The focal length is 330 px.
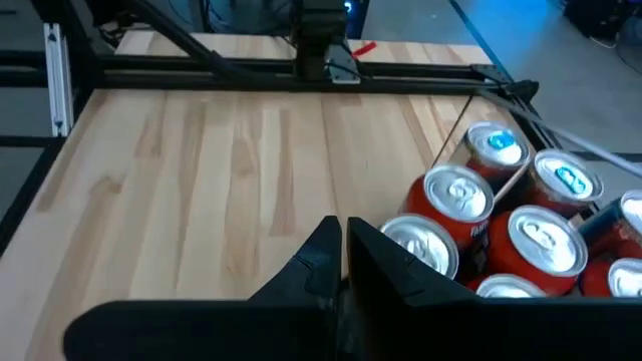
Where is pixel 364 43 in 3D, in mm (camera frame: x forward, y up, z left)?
(693, 290, -99)

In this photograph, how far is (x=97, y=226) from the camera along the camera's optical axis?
0.38 metres

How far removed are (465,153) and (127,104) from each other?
0.50m

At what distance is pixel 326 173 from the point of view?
46.4cm

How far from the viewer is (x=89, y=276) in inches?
13.52

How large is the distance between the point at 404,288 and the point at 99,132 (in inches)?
21.19

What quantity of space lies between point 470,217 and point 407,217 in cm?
4.9

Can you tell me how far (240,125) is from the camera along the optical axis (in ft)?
1.67

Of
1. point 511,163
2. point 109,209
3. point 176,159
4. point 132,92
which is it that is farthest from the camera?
point 132,92

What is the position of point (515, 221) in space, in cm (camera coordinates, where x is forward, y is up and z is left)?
(23.6, -3.1, -14.4)

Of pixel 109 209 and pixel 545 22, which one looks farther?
pixel 545 22

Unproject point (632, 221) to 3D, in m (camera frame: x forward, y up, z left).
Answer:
(0.232, -0.030, -0.226)

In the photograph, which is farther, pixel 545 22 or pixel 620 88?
pixel 545 22

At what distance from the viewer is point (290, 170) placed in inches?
18.18

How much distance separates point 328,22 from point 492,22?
3.06 meters

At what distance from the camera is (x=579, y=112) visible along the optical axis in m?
2.10

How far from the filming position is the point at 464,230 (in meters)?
0.23

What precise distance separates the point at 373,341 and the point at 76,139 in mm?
533

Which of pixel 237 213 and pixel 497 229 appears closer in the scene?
pixel 497 229

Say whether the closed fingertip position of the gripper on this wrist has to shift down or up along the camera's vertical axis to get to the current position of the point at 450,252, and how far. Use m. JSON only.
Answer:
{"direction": "down", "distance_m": 0.030}

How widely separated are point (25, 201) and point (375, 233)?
0.48m

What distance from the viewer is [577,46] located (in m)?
2.71

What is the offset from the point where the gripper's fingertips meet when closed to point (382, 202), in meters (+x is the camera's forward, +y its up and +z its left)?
(0.333, -0.012, -0.077)

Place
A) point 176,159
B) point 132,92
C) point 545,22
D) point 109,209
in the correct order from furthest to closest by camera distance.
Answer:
point 545,22 → point 132,92 → point 176,159 → point 109,209

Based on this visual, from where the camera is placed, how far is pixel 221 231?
392 millimetres

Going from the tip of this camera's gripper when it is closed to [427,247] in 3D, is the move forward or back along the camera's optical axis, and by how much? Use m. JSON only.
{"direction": "forward", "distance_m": 0.105}

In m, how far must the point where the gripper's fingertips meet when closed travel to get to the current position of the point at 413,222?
0.13
